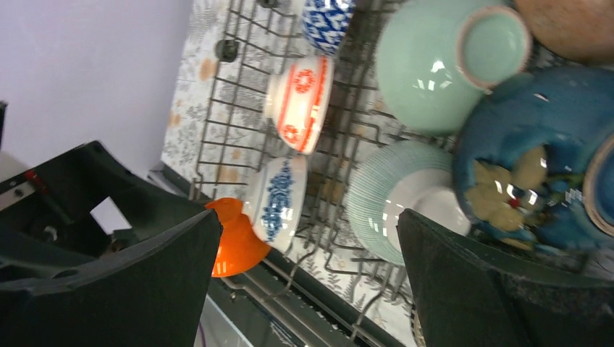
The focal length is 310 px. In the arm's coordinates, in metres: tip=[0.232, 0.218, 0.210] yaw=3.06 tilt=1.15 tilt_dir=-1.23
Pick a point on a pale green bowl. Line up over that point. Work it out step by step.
Pale green bowl: pixel (455, 43)
Going straight down, the gripper lands at: (454, 212)
Gap right in the image ≈ 0.041 m
Gap up in the image ≈ 0.112 m
Image right, in the arm's axes = (cos(yaw), sin(yaw)) = (cos(3.06), sin(3.06)) = (-0.997, 0.082)
Image up, in the arm's axes = (-sin(yaw), cos(yaw)) = (-0.082, -0.997)
Move = gap right × image right + gap up × image up = 0.041 × (-0.997, 0.082) + 0.112 × (-0.082, -0.997) = (-0.050, -0.108) m
Target = tip + move = (0.232, 0.218) + (-0.050, -0.108) = (0.182, 0.110) m
Length of the move = √((-0.050)² + (-0.108)²) = 0.119 m
Already lined up (within 0.02 m)? 0.119 ≥ 0.02, so no
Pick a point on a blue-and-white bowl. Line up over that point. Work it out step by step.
Blue-and-white bowl: pixel (326, 14)
Going straight down, the gripper lands at: (454, 212)
Gap right in the image ≈ -0.078 m
Gap up in the image ≈ 0.193 m
Image right, in the arm's axes = (cos(yaw), sin(yaw)) = (cos(3.06), sin(3.06)) = (-0.997, 0.082)
Image up, in the arm's axes = (-sin(yaw), cos(yaw)) = (-0.082, -0.997)
Move = gap right × image right + gap up × image up = -0.078 × (-0.997, 0.082) + 0.193 × (-0.082, -0.997) = (0.062, -0.199) m
Target = tip + move = (0.232, 0.218) + (0.062, -0.199) = (0.294, 0.019) m
Length of the move = √(0.062² + (-0.199)²) = 0.208 m
Already lined up (within 0.02 m)? 0.208 ≥ 0.02, so no
